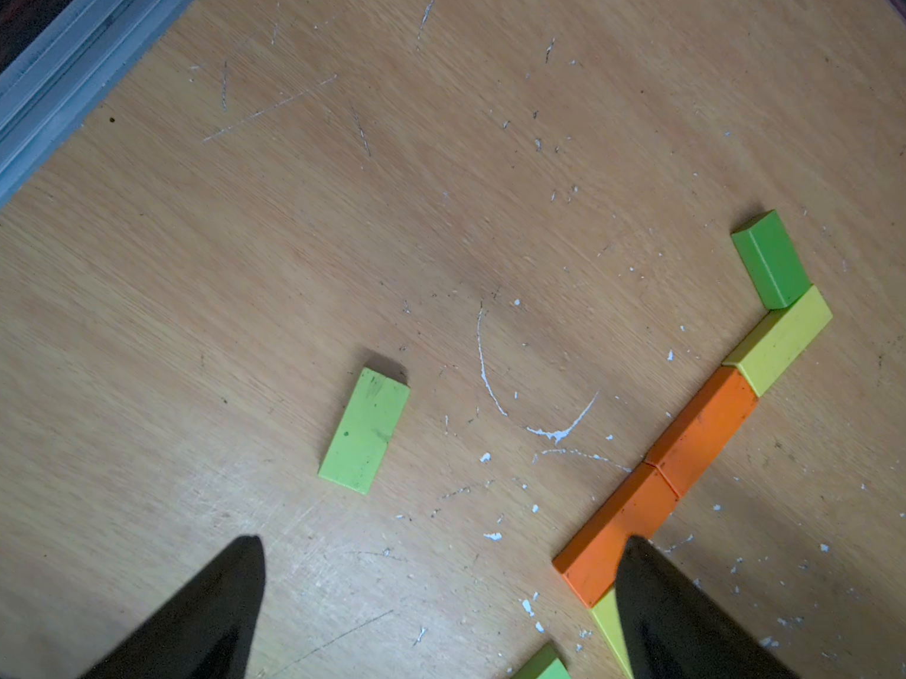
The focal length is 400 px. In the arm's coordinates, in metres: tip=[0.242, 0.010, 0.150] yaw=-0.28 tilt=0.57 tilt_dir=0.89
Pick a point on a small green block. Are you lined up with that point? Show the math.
Small green block: pixel (372, 414)
Going straight down, the gripper lands at: (372, 441)
Offset right in the image: about -0.001 m
Offset up in the image: about 0.013 m
Image right, in the arm's axes = (cos(yaw), sin(yaw)) = (cos(-0.28), sin(-0.28)) = (0.961, -0.276)
Image up, in the arm's axes = (-sin(yaw), cos(yaw)) = (0.276, 0.961)
Move = offset right * image right + offset up * image up = -0.001 * (0.961, -0.276) + 0.013 * (0.276, 0.961) = (0.003, 0.013) m
New position = tip + move = (0.242, 0.010) + (0.003, 0.013) = (0.245, 0.023) m
Distance to move = sqrt(0.003^2 + 0.013^2) = 0.013 m
Lined up (within 0.02 m)? 0.013 < 0.02, so yes
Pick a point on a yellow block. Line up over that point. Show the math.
Yellow block: pixel (789, 326)
Going straight down, the gripper lands at: (372, 441)
Offset right in the image: about 0.301 m
Offset up in the image: about 0.064 m
Image right, in the arm's axes = (cos(yaw), sin(yaw)) = (cos(-0.28), sin(-0.28)) = (0.961, -0.276)
Image up, in the arm's axes = (-sin(yaw), cos(yaw)) = (0.276, 0.961)
Move = offset right * image right + offset up * image up = 0.301 * (0.961, -0.276) + 0.064 * (0.276, 0.961) = (0.307, -0.022) m
New position = tip + move = (0.242, 0.010) + (0.307, -0.022) = (0.549, -0.012) m
Distance to move = sqrt(0.307^2 + (-0.022)^2) = 0.308 m
Lined up before the move (within 0.02 m)? 0.308 >= 0.02, so no
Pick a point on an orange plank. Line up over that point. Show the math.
Orange plank: pixel (639, 506)
Going straight down, the gripper lands at: (372, 441)
Offset right in the image: about 0.172 m
Offset up in the image: about -0.047 m
Image right, in the arm's axes = (cos(yaw), sin(yaw)) = (cos(-0.28), sin(-0.28)) = (0.961, -0.276)
Image up, in the arm's axes = (-sin(yaw), cos(yaw)) = (0.276, 0.961)
Move = offset right * image right + offset up * image up = 0.172 * (0.961, -0.276) + (-0.047) * (0.276, 0.961) = (0.152, -0.093) m
New position = tip + move = (0.242, 0.010) + (0.152, -0.093) = (0.394, -0.083) m
Distance to move = sqrt(0.152^2 + (-0.093)^2) = 0.178 m
Lined up before the move (within 0.02 m)? 0.178 >= 0.02, so no
